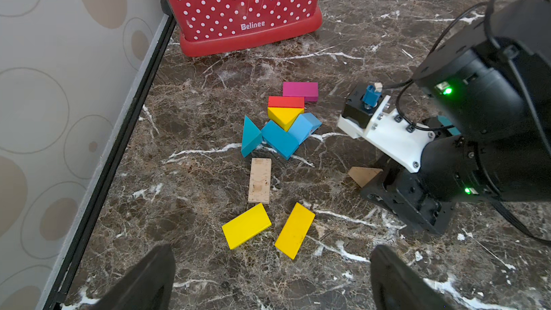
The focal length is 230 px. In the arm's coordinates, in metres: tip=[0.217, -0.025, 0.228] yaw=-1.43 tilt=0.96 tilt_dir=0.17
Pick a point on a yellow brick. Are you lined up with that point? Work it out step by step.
Yellow brick: at (250, 223)
Where the gripper would land if it went straight down: (276, 257)
Error right in the image ≈ -0.034 m
Error up in the image ≈ 0.038 m
Image right, in the arm's axes = (cos(yaw), sin(yaw)) = (cos(-1.43), sin(-1.43)) = (0.140, -0.990)
Image up, in the arm's axes = (-sin(yaw), cos(yaw)) = (0.990, 0.140)
Move = error right * image right + error up * image up = -0.034 * (0.140, -0.990) + 0.038 * (0.990, 0.140) = (0.033, 0.039) m
Goal = tip + move = (0.217, -0.025) + (0.033, 0.039) = (0.250, 0.014) m
Distance to move = sqrt(0.033^2 + 0.039^2) = 0.051 m
Lined up (within 0.02 m)? 0.051 >= 0.02, so no
